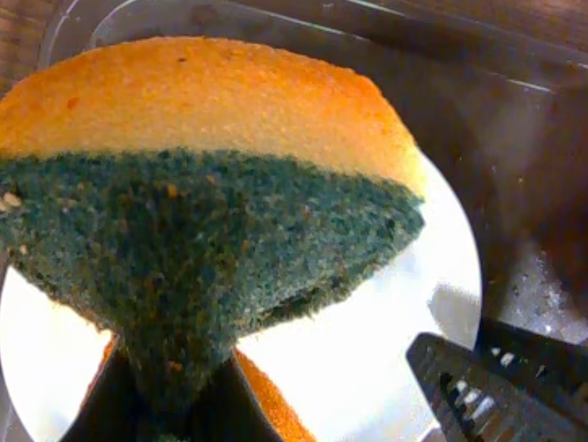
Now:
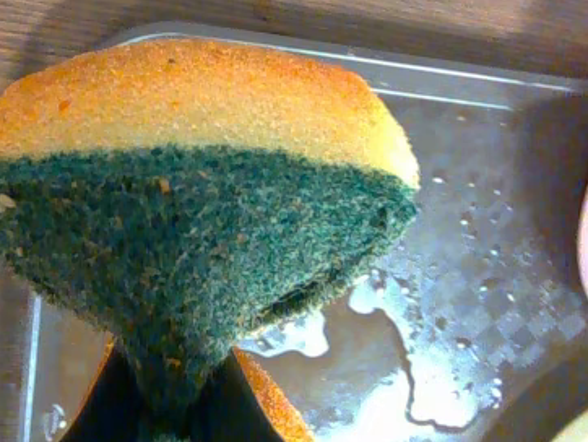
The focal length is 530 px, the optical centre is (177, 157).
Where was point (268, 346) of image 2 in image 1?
hidden
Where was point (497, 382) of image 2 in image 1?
hidden
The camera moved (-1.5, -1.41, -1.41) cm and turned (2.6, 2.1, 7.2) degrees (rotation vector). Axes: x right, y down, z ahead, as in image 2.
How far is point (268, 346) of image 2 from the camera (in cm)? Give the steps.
Match in image 1: hidden, so can't triangulate
Depth by eye ≈ 23.6 cm
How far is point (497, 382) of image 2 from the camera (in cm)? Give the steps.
Match in image 1: hidden, so can't triangulate
Depth by eye ≈ 26.0 cm
